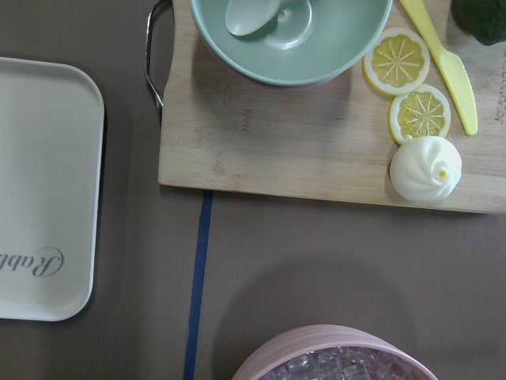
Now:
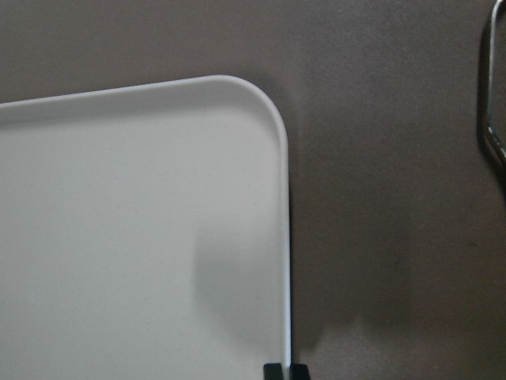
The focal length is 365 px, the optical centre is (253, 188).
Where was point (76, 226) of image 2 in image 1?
out of view
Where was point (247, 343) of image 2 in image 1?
[20, 193]
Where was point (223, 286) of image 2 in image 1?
[4, 161]
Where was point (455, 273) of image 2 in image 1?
[133, 149]
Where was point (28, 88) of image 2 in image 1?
out of view
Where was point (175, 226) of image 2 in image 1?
out of view
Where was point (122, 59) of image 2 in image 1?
out of view
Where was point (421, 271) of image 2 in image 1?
[117, 149]
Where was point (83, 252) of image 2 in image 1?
out of view
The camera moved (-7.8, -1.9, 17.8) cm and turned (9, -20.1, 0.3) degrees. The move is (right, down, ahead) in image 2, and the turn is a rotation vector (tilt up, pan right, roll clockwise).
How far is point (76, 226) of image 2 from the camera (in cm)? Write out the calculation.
Same point in image 1: out of view, so can't triangulate
Estimated depth ≈ 21.2 cm
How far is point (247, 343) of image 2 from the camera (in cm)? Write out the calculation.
Same point in image 1: (20, 193)
Lens distortion: small
Without the rotation = (20, 193) rotated by (-9, 20.1, -0.3) degrees = (171, 248)
Parallax in y = 248 - 343 = -95 px
Pixels from centre = 248 - 188 = 60 px
Depth = (focal length × move down - pixels from centre × move ahead) / parallax = (365 × (-1.9) - 60 × 17.8) / (-95) = (-693.5 - 1068) / (-95) = -1761.5 / (-95) = 18.5 cm
